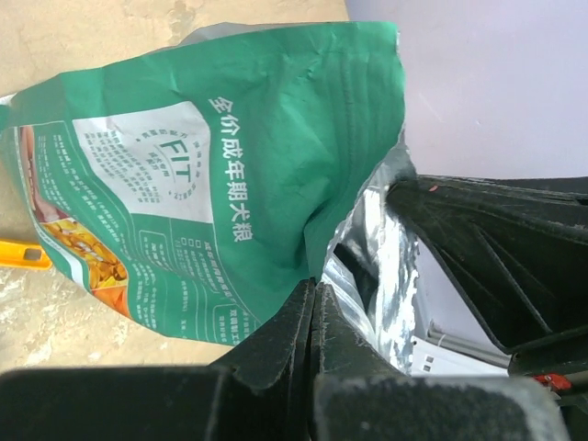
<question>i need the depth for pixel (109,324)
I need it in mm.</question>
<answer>432</answer>
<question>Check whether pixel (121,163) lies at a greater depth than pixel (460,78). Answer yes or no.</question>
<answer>No.</answer>
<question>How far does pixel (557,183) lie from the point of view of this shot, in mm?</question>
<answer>136</answer>
